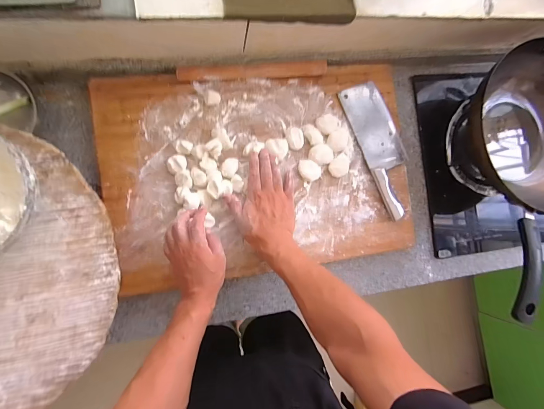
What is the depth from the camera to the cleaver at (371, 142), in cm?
60.5
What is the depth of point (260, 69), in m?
0.549
